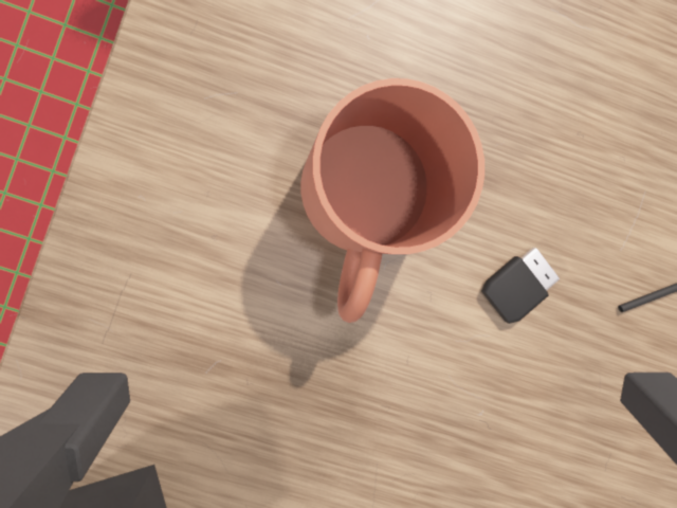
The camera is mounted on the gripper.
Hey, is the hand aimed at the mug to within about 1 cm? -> no
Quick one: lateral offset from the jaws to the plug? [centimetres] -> For the plug: 10.2 cm to the right.
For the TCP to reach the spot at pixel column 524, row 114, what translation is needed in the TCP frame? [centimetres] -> Should be 10.9 cm to the right, 4.2 cm up and 24.4 cm forward.
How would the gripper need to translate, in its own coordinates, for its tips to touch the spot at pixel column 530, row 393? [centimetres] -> It needs 11.2 cm to the right, 12.1 cm down and 19.4 cm forward.
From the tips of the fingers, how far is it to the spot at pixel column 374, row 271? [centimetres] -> 13.6 cm.
